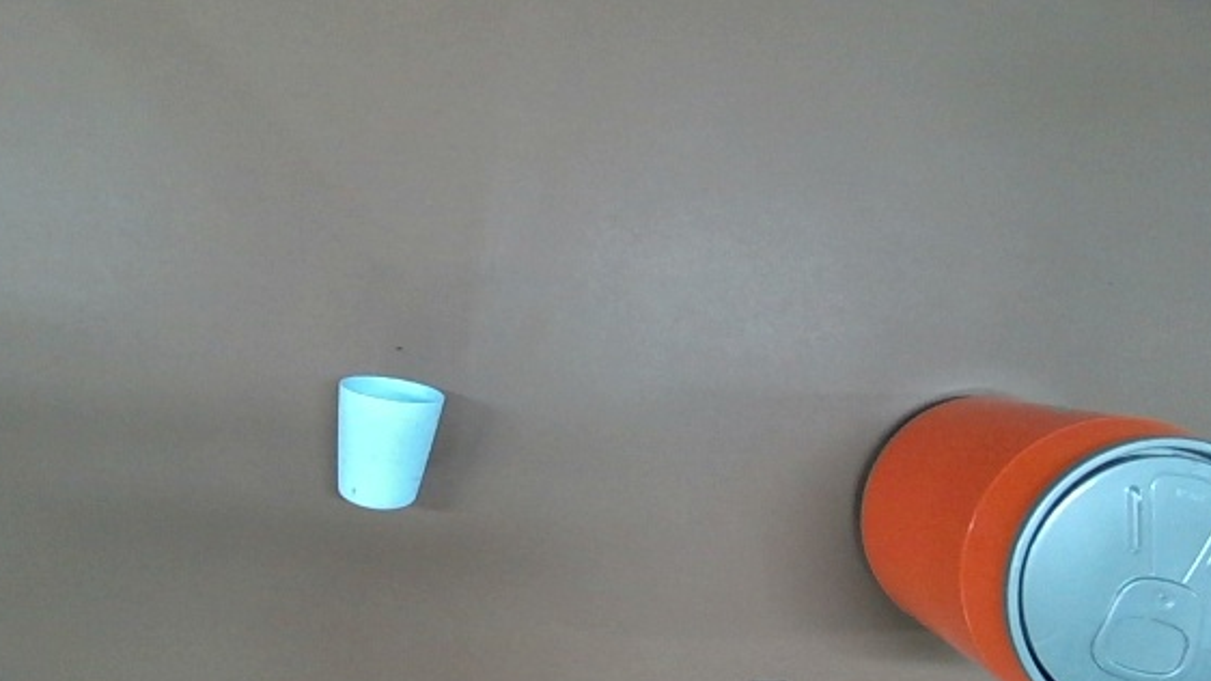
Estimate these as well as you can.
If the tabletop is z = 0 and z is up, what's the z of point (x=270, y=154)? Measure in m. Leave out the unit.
0.000
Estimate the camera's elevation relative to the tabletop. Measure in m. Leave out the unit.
0.637
